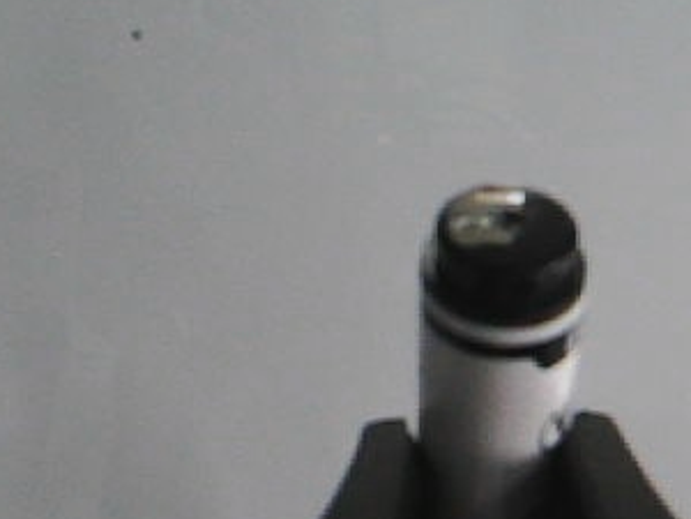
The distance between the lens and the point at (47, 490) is 23.8 cm.
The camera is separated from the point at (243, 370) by 24.3 cm.
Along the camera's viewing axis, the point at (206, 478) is 23.5 cm out.
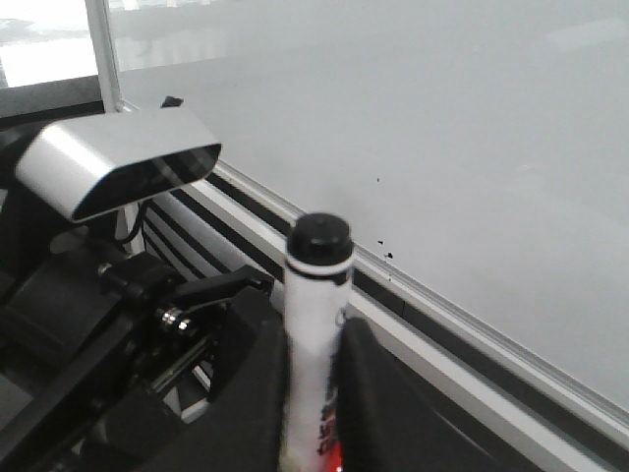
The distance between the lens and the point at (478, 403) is 32.4 cm.
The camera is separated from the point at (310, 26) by 33.9 cm.
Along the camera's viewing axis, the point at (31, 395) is 15.1 cm out.
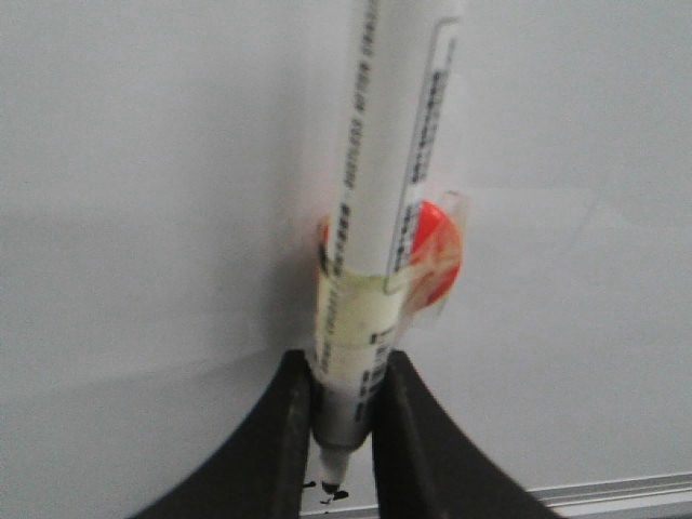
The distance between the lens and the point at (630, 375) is 20.1 cm.
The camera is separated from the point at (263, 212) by 14.5 cm.
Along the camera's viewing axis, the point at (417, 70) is 7.2 cm out.
